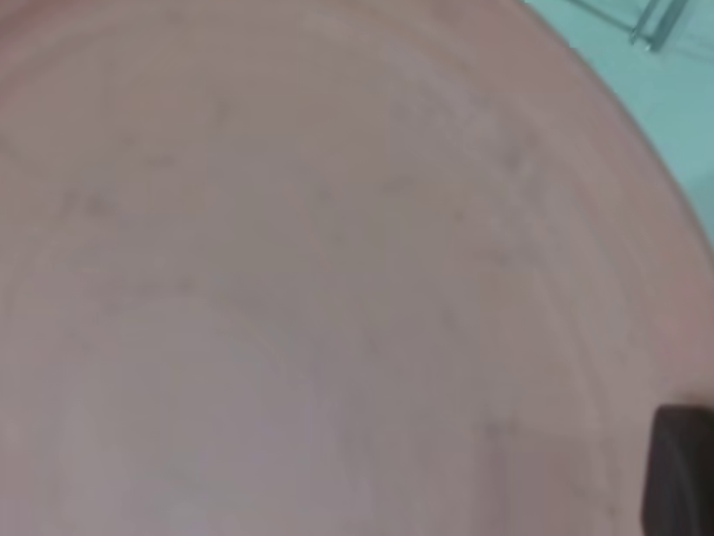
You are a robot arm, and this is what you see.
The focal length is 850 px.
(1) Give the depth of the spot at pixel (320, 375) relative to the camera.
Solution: The spot at pixel (320, 375) sits about 17 cm away.
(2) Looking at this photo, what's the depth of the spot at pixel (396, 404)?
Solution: It's about 16 cm away.
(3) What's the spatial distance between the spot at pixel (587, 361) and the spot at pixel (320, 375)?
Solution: They're about 5 cm apart.
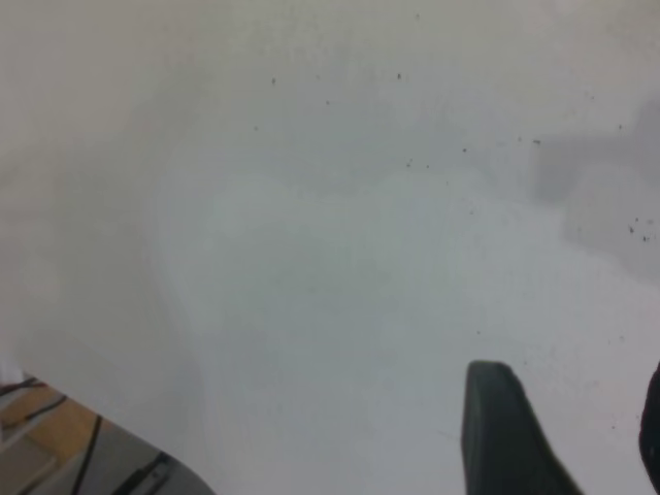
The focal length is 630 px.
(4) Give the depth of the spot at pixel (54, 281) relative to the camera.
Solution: The spot at pixel (54, 281) sits about 32 cm away.
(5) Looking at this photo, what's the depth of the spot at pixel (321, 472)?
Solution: It's about 29 cm away.
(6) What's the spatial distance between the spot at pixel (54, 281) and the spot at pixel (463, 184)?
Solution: They're about 22 cm apart.
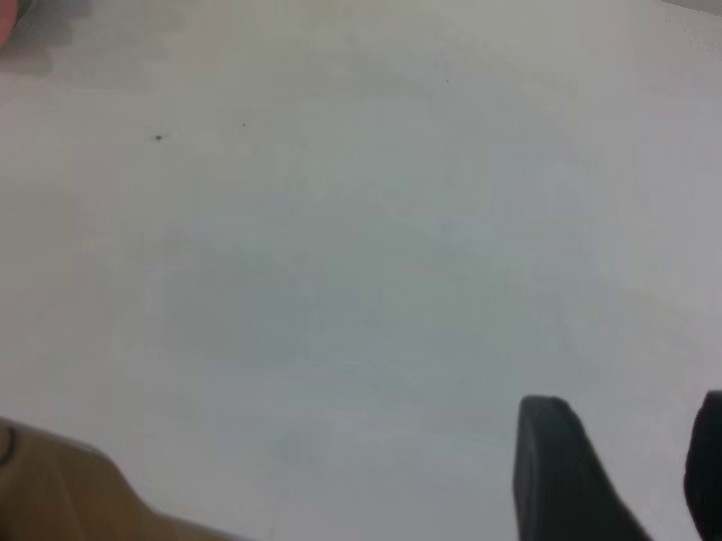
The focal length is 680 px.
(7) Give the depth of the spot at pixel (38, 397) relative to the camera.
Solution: The spot at pixel (38, 397) sits about 44 cm away.
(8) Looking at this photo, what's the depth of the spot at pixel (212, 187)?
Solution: It's about 53 cm away.
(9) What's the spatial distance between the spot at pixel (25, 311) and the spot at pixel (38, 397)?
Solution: They're about 6 cm apart.
